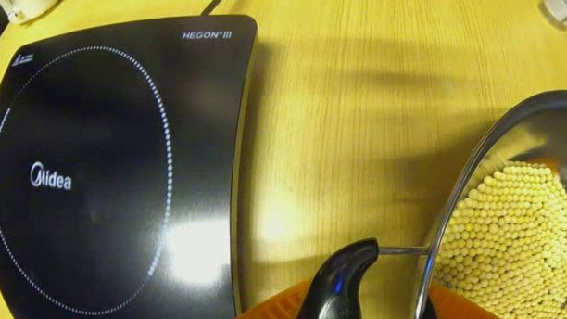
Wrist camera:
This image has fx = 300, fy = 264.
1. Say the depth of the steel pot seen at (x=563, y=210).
approx. 5.7 inches
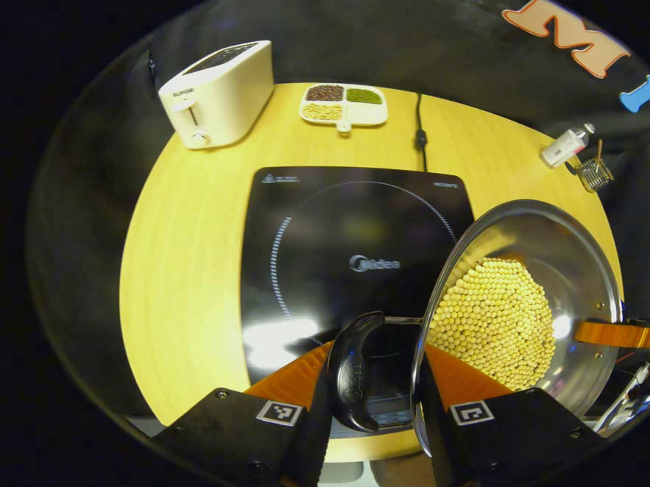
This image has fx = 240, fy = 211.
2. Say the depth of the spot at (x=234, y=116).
approx. 11.0 inches
